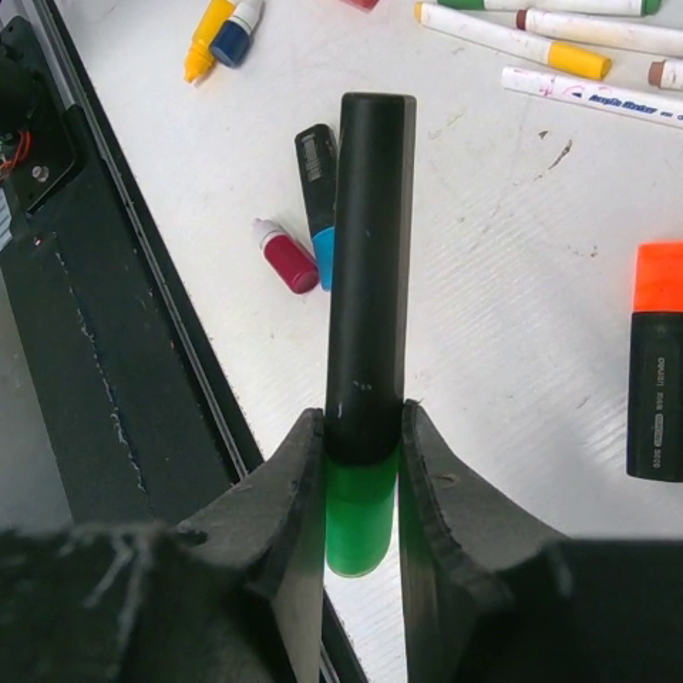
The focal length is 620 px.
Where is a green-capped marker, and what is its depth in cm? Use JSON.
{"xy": [374, 178], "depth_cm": 10.9}
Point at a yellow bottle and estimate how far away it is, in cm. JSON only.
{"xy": [198, 63], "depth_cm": 42.7}
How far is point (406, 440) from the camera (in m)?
0.12
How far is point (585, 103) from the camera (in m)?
0.31
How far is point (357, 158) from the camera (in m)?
0.11
